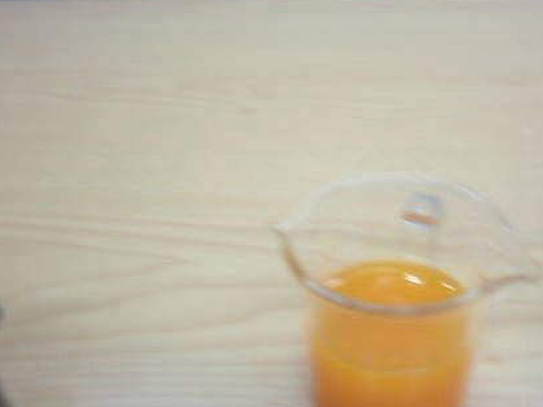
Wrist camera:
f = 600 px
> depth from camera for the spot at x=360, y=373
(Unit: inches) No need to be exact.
6 in
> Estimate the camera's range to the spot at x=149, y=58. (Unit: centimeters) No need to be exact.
44 cm
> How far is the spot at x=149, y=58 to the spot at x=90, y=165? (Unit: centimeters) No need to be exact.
15 cm
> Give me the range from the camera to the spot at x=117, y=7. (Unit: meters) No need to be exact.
0.55 m
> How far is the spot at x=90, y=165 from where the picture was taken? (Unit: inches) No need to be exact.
13 in
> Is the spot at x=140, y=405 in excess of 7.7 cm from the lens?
yes
